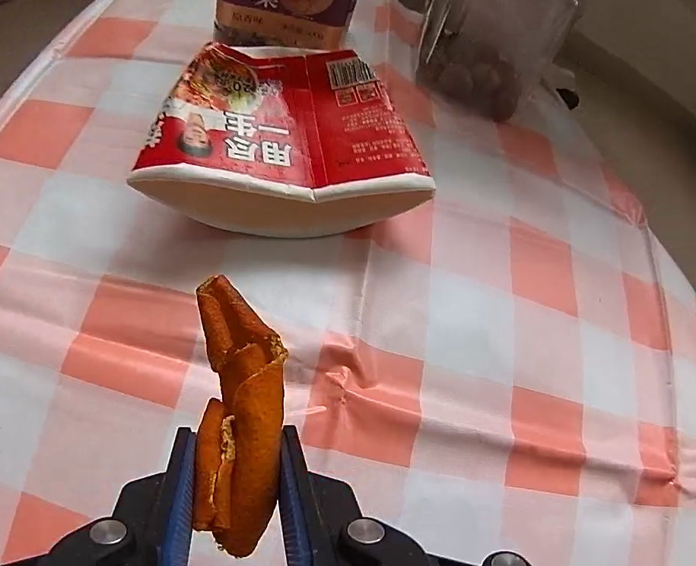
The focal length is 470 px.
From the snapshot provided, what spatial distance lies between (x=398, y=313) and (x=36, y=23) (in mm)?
937

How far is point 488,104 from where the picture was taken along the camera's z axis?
34.8cm

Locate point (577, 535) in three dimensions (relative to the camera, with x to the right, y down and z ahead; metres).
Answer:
(0.138, 0.132, 0.213)

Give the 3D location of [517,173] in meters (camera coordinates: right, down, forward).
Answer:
(0.128, -0.081, 0.326)

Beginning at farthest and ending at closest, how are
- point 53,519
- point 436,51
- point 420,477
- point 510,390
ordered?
1. point 436,51
2. point 510,390
3. point 420,477
4. point 53,519

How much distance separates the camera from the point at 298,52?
9.20 inches

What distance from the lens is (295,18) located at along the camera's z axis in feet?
0.923

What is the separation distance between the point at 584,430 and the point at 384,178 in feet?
0.601

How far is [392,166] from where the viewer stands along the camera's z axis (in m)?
0.232

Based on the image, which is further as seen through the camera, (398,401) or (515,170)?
(515,170)

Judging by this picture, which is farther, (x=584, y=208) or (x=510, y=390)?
(x=584, y=208)

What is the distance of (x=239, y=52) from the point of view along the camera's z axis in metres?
0.218

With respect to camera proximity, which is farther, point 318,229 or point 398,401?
point 318,229

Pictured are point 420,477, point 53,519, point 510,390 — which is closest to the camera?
point 53,519

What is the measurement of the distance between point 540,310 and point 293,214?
16.1cm

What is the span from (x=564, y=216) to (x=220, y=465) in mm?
307

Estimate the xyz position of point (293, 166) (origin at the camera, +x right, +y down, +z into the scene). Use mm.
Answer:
(-25, -58, 226)

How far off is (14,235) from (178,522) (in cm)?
20.4

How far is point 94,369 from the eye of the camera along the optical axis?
7.22 inches

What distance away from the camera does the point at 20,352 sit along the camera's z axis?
176 millimetres

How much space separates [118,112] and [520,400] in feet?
0.962

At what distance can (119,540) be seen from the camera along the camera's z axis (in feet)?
0.210

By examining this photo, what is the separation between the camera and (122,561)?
0.203ft
